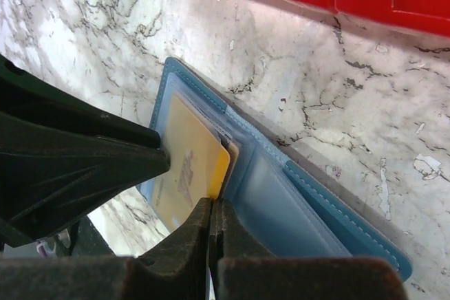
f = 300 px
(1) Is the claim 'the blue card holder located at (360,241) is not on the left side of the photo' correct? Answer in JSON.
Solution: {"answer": "yes"}
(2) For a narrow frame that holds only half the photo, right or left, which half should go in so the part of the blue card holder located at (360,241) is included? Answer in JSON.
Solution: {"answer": "right"}
